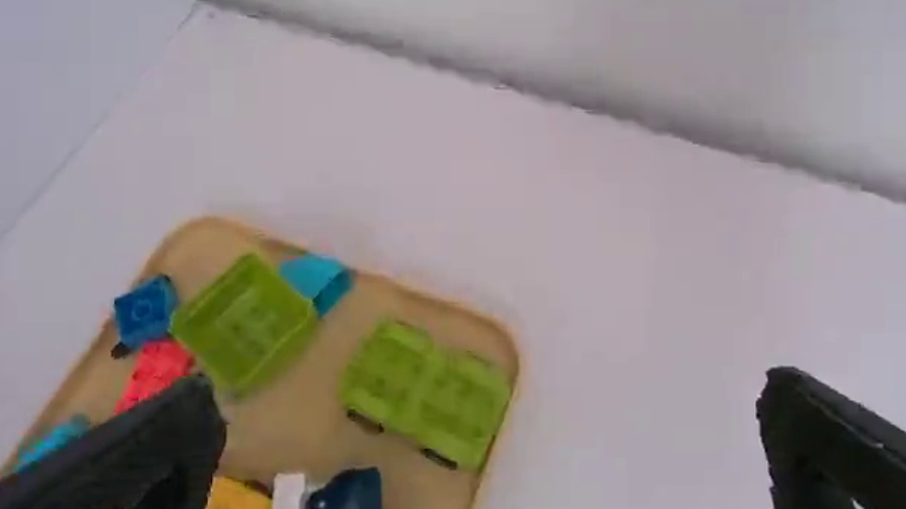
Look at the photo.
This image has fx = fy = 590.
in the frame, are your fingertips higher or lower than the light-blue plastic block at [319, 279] The fingertips are lower in the frame.
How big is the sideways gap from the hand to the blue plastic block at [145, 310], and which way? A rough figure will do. Something like 22 centimetres to the left.
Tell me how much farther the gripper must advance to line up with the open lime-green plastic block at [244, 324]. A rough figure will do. 22 centimetres forward.
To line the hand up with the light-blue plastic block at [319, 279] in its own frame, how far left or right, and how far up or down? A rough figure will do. The in-plane displacement from the gripper axis to the light-blue plastic block at [319, 279] amounts to 11 centimetres to the left and 14 centimetres down.
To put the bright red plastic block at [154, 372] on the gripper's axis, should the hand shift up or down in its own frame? In gripper coordinates, the vertical direction toward the bright red plastic block at [154, 372] is down.
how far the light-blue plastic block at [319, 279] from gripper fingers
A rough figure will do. About 30 centimetres.
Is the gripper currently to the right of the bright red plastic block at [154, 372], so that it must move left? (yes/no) yes
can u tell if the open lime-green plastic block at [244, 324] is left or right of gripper Left for the open lime-green plastic block at [244, 324].
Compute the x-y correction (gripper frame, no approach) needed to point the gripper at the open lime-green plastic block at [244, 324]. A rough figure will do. It's 15 centimetres to the left and 16 centimetres down in the gripper's frame.
